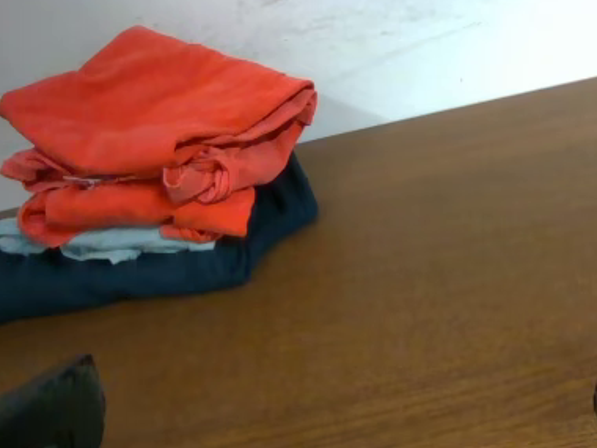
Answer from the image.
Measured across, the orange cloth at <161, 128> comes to 231 millimeters.
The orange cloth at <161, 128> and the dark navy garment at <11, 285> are 192 millimeters apart.
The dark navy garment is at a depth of 414 millimeters.
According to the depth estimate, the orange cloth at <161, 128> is 369 millimeters from the camera.
